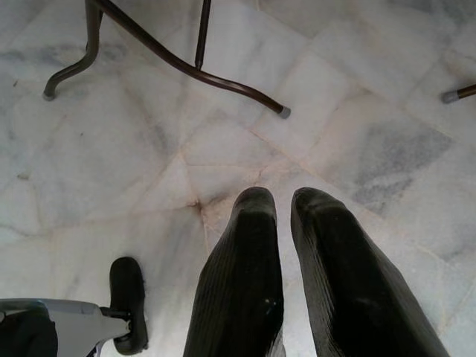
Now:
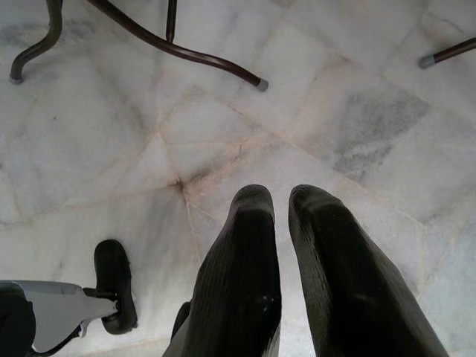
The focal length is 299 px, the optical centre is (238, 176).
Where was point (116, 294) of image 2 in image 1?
[129, 314]
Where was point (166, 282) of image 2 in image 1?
[179, 304]
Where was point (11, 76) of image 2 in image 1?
[45, 93]
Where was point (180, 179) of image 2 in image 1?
[199, 201]
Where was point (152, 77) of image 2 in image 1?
[178, 100]
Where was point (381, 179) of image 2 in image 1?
[401, 212]
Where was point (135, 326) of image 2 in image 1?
[146, 347]
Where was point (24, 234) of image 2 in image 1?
[43, 246]
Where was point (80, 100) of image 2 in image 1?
[107, 118]
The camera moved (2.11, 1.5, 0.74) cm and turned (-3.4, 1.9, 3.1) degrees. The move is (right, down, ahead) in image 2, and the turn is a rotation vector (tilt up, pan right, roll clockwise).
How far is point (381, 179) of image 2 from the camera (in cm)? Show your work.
Same point in image 1: (401, 212)
Lens distortion: small
Without the rotation = (401, 212) rotated by (3.4, -1.9, -3.1) degrees = (389, 185)
Shift in x = 389 − 381 = 8 px, too small to triangulate
Estimated depth ≈ 66.2 cm
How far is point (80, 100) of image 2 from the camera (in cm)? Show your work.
Same point in image 1: (107, 118)
Lens distortion: small
Without the rotation = (107, 118) rotated by (3.4, -1.9, -3.1) degrees = (90, 106)
Shift in x = 90 − 80 = 10 px
Pixels from centre = 90 − 238 = -148 px
Depth = (focal length × move right − pixels from centre × move ahead) ÷ shift = (299 × 2.11 − (-148) × 0.74) ÷ 10 = (630.89 − (-109.52)) ÷ 10 = 740.41 ÷ 10 = 74.0 cm
